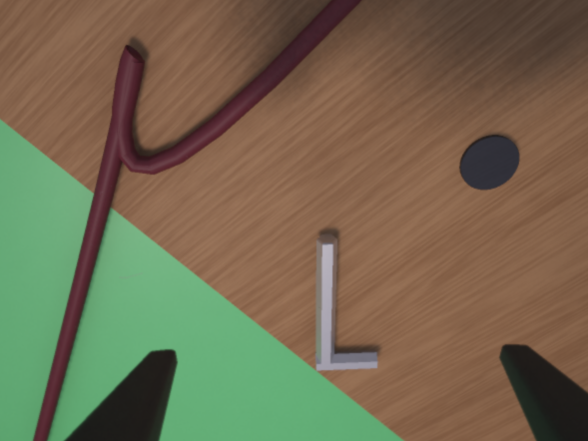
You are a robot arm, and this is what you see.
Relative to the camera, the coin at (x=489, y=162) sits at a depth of 17.8 centimetres.
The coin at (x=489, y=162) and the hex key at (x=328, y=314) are 8.8 centimetres apart.
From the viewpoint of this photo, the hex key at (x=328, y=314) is 20.7 centimetres away.
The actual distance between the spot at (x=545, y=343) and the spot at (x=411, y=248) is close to 8.9 centimetres.
